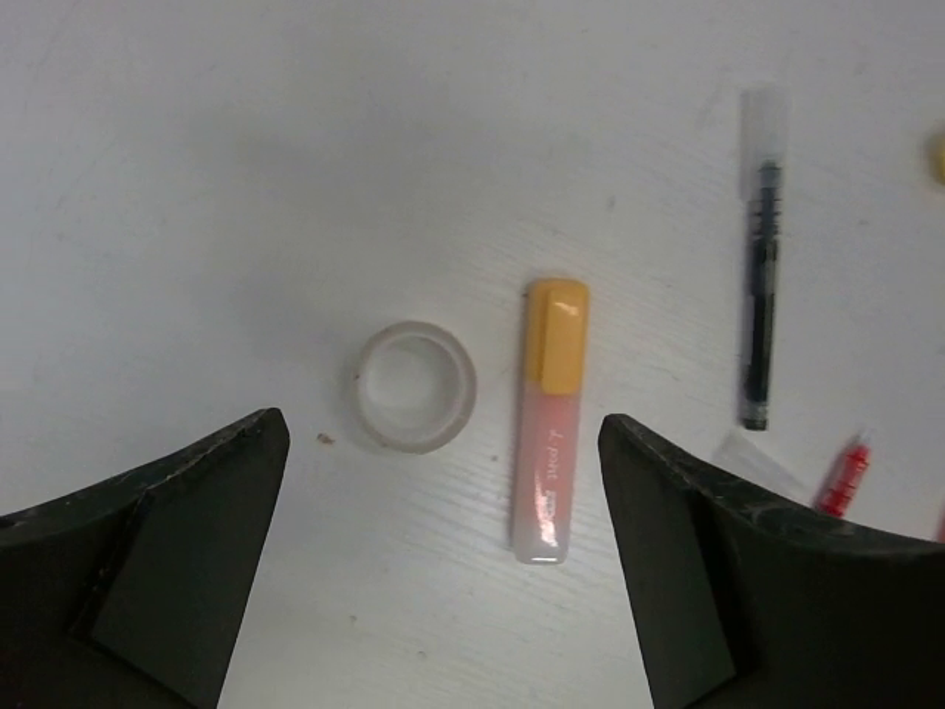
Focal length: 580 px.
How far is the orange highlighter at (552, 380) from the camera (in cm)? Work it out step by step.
Real span: about 11.8 cm
Edge pixels: (539, 564), (560, 279)
Span in pixels = sqrt((560 - 539)^2 + (564 - 279)^2) = 286 px
Depth = focal length * real span / span in pixels = 580 * 11.8 / 286 = 23.9 cm
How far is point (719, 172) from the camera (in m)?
0.24
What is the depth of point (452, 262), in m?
0.24
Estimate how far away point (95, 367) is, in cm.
23.0
